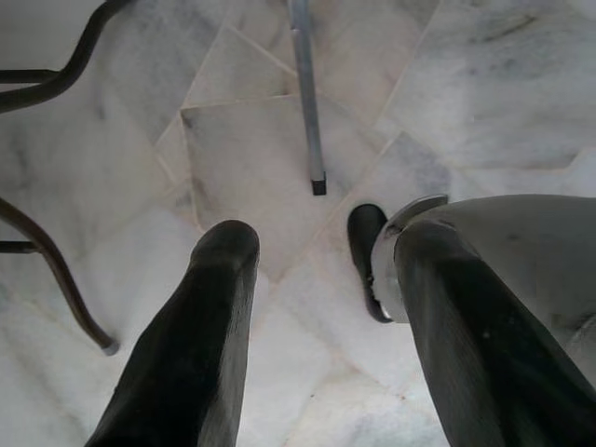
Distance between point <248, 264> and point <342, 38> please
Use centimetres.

57.8 cm

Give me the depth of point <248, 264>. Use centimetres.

8.8 cm

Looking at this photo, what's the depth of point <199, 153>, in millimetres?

597 mm

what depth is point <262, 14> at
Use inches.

22.9 in

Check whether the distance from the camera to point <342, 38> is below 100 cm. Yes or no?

yes

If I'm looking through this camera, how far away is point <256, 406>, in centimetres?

59.4 cm

